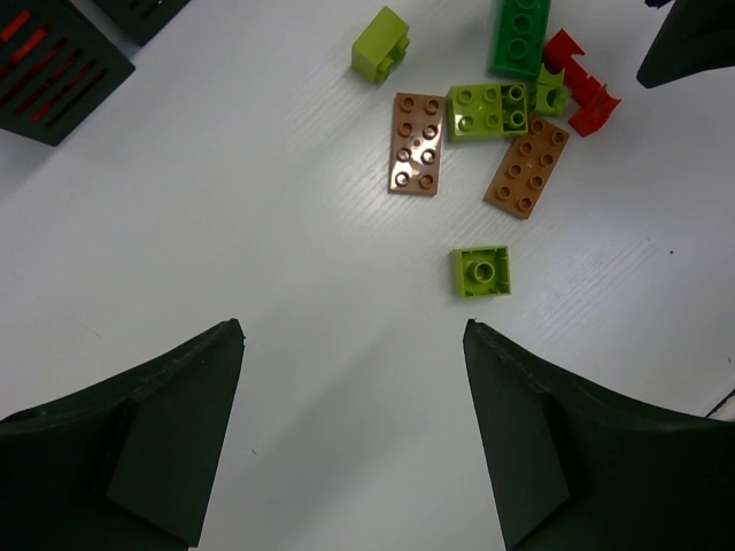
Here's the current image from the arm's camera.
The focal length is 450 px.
[INFO] the lone yellow-green block at (381, 45) depth estimate: 0.265 m
[INFO] the point at (644, 260) range from camera: 0.312 m
[INFO] farther from lens, the black container at (52, 69) or the point at (540, 420): the black container at (52, 69)
[INFO] lens-to-point at (412, 231) distance: 0.303 m
[INFO] 3D distance between the lone yellow-green block at (381, 45) and the black container at (52, 69): 0.180 m
